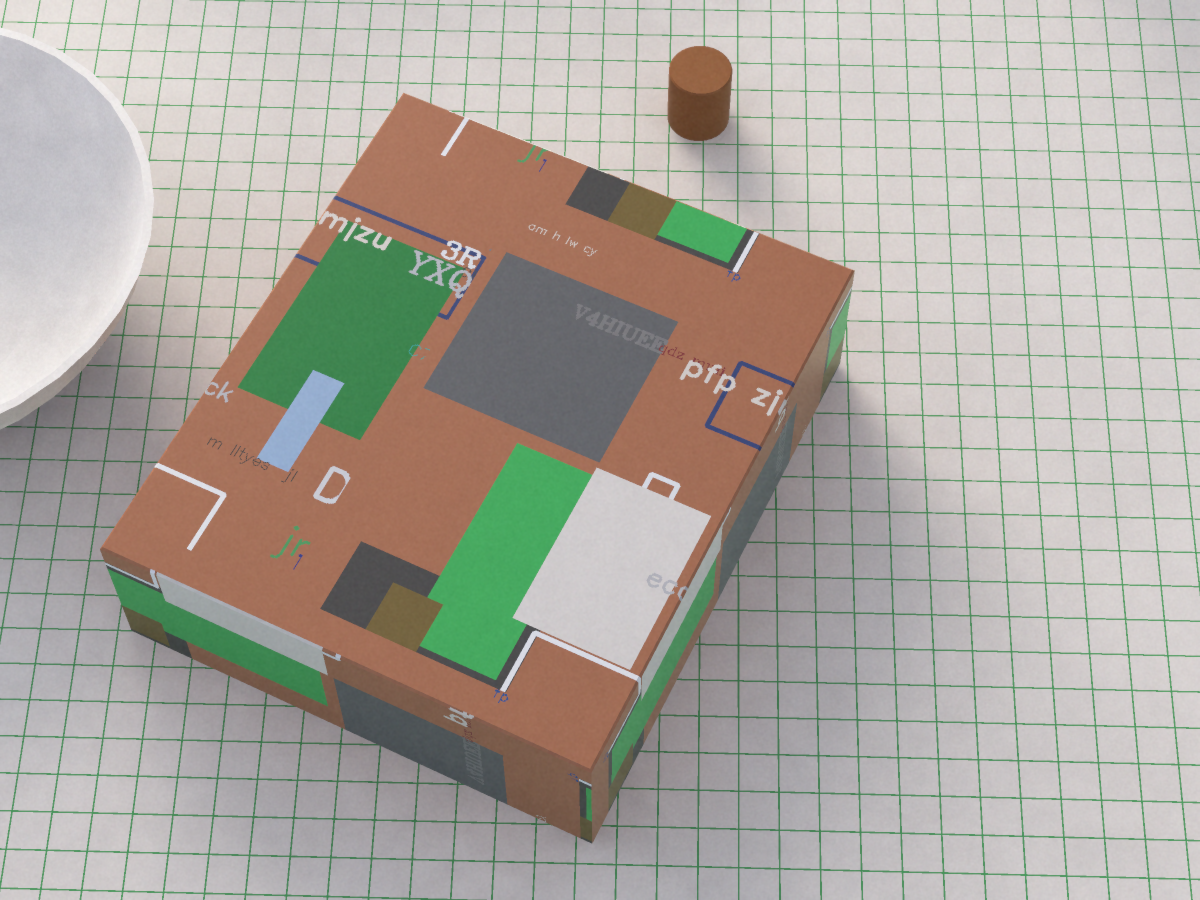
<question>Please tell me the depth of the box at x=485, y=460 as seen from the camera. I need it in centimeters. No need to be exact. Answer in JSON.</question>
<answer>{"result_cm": 76}</answer>
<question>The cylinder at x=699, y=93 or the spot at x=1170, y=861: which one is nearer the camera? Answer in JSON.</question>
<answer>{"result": "spot at x=1170, y=861"}</answer>
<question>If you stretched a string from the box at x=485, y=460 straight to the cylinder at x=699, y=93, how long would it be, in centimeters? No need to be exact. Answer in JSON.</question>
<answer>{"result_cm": 19}</answer>
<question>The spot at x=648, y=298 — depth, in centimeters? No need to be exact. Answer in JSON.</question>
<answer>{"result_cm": 79}</answer>
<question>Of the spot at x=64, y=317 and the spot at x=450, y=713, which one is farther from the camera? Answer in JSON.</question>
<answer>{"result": "spot at x=64, y=317"}</answer>
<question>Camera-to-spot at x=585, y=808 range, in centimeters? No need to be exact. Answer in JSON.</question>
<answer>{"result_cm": 74}</answer>
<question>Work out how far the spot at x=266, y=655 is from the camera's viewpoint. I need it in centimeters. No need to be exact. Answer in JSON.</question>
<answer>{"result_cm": 76}</answer>
